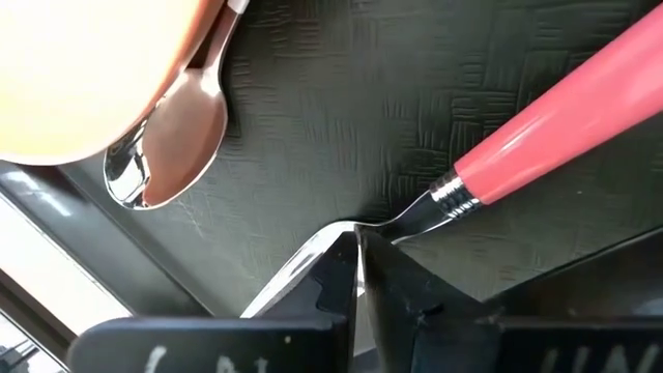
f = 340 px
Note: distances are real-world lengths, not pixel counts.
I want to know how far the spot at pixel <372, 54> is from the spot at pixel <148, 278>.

16.9 centimeters.

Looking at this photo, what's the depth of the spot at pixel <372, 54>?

8.4 centimeters.

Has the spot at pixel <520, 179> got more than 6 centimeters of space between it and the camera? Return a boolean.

True

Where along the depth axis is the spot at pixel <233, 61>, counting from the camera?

10.1 centimeters.

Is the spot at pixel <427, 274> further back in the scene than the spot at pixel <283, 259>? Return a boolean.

False

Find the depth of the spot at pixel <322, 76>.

9.2 centimeters.

